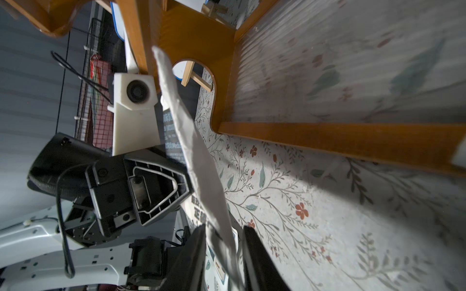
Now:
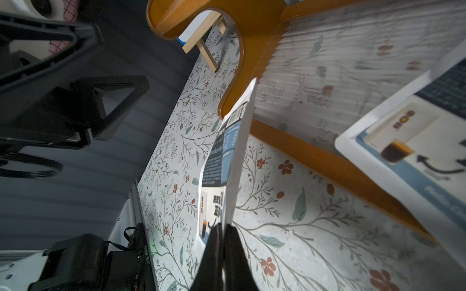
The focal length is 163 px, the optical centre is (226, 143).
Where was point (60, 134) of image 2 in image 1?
moved
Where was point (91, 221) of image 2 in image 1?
[156, 233]
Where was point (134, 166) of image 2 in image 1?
hidden
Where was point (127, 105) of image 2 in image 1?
moved
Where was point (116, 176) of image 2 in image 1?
hidden
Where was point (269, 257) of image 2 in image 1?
[250, 216]
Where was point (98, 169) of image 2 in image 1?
hidden
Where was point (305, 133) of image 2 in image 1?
[258, 121]
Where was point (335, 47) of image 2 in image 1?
[267, 49]
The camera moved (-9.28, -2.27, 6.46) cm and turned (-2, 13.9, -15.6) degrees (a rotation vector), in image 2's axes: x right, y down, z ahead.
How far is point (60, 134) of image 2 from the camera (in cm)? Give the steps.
In image 1: it moved, so can't triangulate
Estimated depth ≈ 13.4 cm
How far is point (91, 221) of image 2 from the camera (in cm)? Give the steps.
In image 1: (156, 233)
Lens distortion: small, but non-square pixels can throw off triangulation
Estimated depth ≈ 55.8 cm
